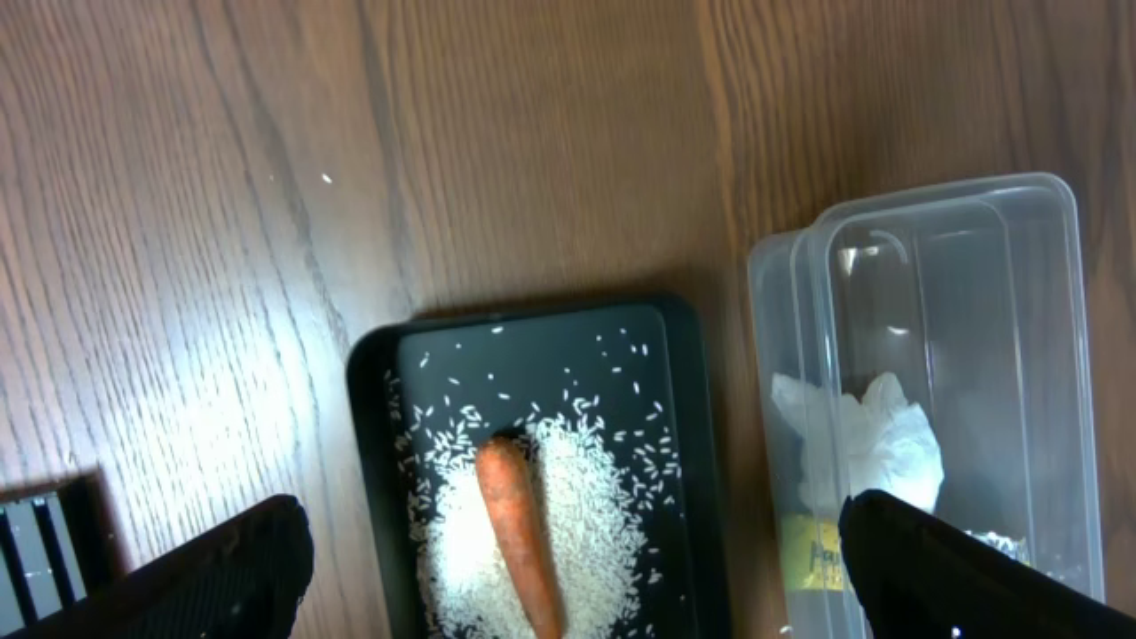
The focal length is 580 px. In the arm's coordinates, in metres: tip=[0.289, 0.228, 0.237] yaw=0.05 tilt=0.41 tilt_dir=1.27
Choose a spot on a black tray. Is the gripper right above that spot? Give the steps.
Black tray: pixel (538, 345)
Where the gripper would land: (509, 346)
Offset right in the picture ≈ 0.016 m
Offset up in the picture ≈ 0.001 m
Picture right, in the arm's axes = (cos(yaw), sin(yaw)) = (cos(0.05), sin(0.05)) = (0.999, 0.050)
Picture up, in the arm's axes = (-sin(yaw), cos(yaw)) = (-0.050, 0.999)
Move = offset right · picture right + offset up · picture up = 0.016 · (0.999, 0.050) + 0.001 · (-0.050, 0.999) = (0.016, 0.002) m
Target = tip + move = (0.289, 0.228) + (0.016, 0.002) = (0.305, 0.230) m
Distance to move = √(0.016² + 0.002²) = 0.016 m
Lined up (within 0.02 m)? 0.016 < 0.02, so yes
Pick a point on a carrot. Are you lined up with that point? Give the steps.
Carrot: pixel (503, 473)
Where the gripper would land: (509, 346)
Offset right in the picture ≈ -0.005 m
Offset up in the picture ≈ -0.067 m
Picture right, in the arm's axes = (cos(yaw), sin(yaw)) = (cos(0.05), sin(0.05)) = (0.999, 0.050)
Picture up, in the arm's axes = (-sin(yaw), cos(yaw)) = (-0.050, 0.999)
Move = offset right · picture right + offset up · picture up = -0.005 · (0.999, 0.050) + (-0.067) · (-0.050, 0.999) = (-0.002, -0.067) m
Target = tip + move = (0.289, 0.228) + (-0.002, -0.067) = (0.287, 0.161) m
Distance to move = √((-0.002)² + (-0.067)²) = 0.067 m
Lined up (within 0.02 m)? 0.067 ≥ 0.02, so no
